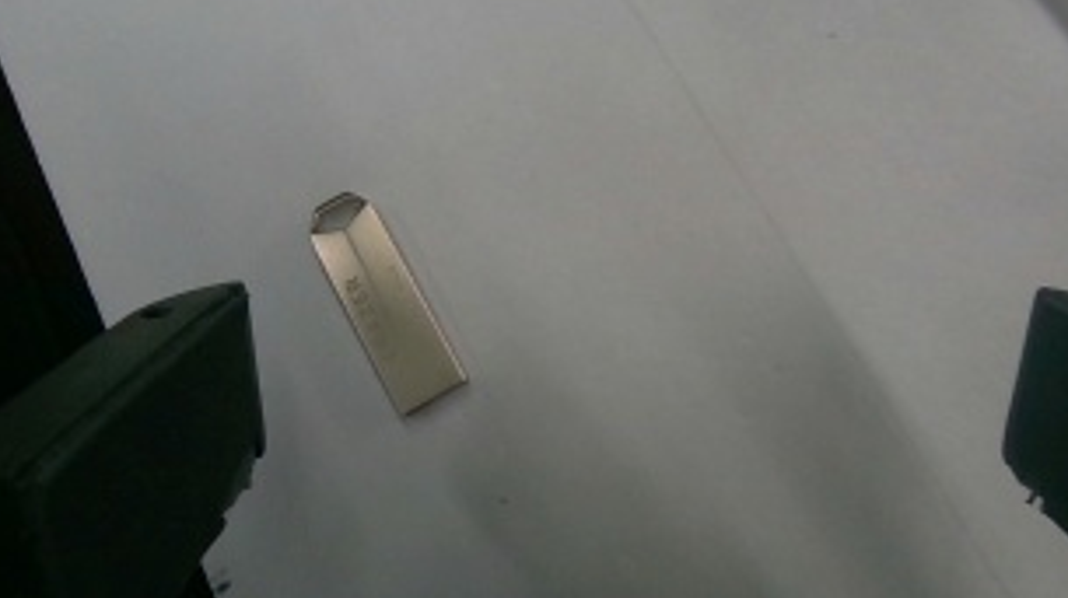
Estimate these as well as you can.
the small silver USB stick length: 0.039 meters.
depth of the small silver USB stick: 0.130 meters.
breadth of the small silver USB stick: 0.013 meters.
